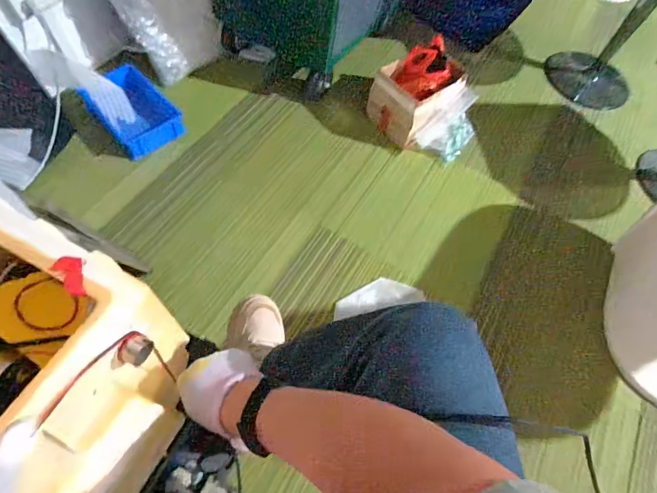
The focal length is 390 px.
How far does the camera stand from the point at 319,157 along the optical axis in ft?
4.314

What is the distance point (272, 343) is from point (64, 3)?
3.993ft

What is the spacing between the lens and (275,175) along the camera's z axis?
1286 millimetres

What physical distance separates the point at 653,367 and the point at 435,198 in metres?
0.951

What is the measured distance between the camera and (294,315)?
101.9cm

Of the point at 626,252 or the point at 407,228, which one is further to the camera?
the point at 626,252

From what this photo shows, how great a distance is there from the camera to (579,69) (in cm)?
188.9

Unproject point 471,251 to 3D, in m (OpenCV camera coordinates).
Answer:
(0.435, 0.017, 1.187)

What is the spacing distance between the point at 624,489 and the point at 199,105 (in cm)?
173.1

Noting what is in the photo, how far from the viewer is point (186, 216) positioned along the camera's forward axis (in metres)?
1.190

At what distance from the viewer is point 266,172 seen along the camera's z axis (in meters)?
1.294

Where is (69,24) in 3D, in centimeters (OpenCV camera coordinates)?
(-79.6, -68.0, 120.4)

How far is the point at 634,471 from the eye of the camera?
933 millimetres

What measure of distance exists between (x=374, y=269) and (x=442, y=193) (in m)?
0.377

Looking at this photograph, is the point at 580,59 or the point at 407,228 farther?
the point at 580,59

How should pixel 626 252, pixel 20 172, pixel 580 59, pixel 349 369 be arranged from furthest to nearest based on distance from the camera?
pixel 580 59 > pixel 626 252 > pixel 20 172 > pixel 349 369

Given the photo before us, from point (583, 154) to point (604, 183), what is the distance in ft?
0.465

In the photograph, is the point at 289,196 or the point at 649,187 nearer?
the point at 289,196

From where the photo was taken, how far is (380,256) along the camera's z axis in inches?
44.28

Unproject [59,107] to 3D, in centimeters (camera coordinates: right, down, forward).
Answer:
(-79.0, -40.8, 115.2)

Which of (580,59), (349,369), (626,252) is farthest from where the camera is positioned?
(580,59)

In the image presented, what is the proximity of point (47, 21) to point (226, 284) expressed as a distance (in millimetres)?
941

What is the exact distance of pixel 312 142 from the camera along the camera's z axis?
1.344 m
